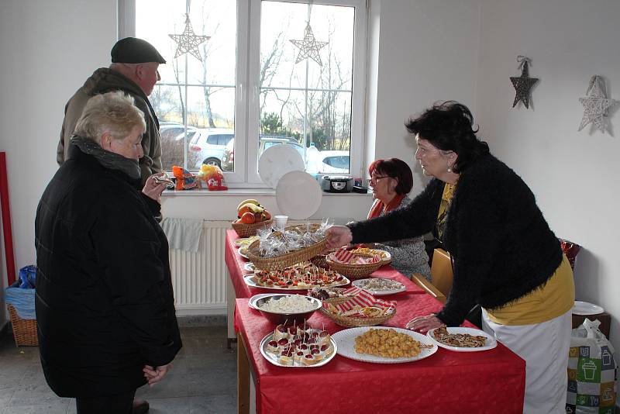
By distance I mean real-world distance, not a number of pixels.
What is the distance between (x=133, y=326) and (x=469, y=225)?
105cm

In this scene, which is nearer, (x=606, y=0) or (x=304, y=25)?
(x=606, y=0)

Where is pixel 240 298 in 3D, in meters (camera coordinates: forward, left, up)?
(2.26, 0.28, -0.36)

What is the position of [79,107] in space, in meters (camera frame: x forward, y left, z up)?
(2.67, 1.09, 0.47)

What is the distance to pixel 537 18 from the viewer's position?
3.58m

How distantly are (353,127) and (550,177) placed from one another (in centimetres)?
160

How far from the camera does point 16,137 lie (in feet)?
12.4

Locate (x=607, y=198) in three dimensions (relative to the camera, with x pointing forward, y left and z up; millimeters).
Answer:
(2957, -1551, 46)

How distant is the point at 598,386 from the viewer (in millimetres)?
2756

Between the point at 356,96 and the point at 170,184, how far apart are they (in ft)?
7.88

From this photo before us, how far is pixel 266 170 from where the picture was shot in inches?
168

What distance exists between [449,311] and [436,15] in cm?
304

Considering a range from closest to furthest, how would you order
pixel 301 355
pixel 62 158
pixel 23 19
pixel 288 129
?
1. pixel 301 355
2. pixel 62 158
3. pixel 23 19
4. pixel 288 129

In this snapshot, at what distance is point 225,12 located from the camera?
4168 mm

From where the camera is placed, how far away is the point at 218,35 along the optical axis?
4.18 m

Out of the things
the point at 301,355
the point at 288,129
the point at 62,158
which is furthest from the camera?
the point at 288,129

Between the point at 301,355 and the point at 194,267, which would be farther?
the point at 194,267

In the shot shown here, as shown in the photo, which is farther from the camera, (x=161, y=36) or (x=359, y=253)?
(x=161, y=36)

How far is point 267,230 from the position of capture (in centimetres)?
279

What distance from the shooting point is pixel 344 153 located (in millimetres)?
4555

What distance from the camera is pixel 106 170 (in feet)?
5.34

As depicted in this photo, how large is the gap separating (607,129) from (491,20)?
1.52 meters

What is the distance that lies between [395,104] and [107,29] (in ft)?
6.86
